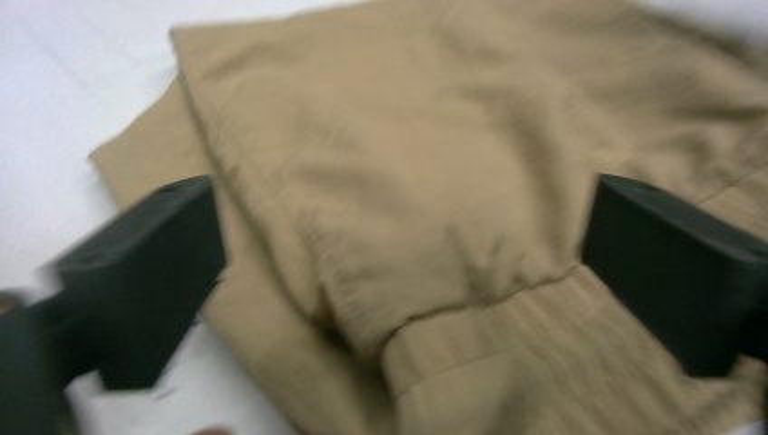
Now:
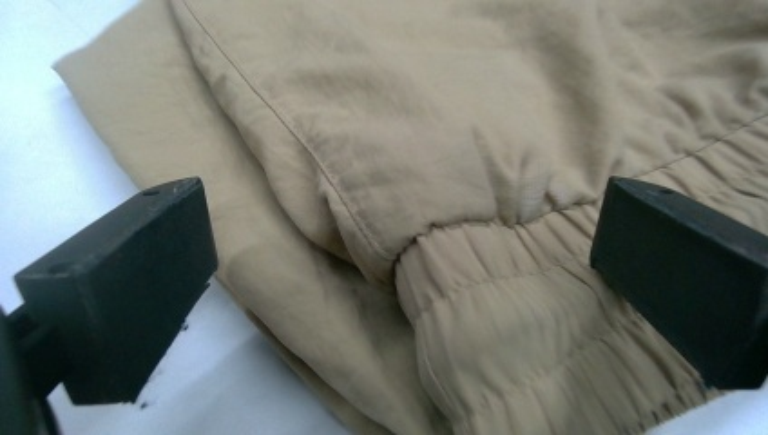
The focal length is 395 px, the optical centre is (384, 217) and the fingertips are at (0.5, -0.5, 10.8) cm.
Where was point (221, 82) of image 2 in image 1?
[234, 172]
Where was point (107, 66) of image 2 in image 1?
[136, 152]
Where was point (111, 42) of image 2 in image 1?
[137, 134]
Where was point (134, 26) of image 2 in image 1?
[158, 118]
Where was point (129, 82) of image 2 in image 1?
[155, 165]
